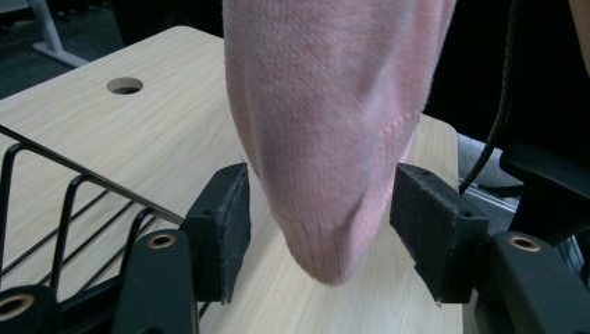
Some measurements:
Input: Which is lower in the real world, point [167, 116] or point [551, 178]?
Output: point [167, 116]
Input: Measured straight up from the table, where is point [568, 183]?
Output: about 0.040 m
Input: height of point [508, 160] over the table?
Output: about 0.030 m
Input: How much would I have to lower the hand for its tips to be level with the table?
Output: about 0.199 m
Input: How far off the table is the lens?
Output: about 0.281 m
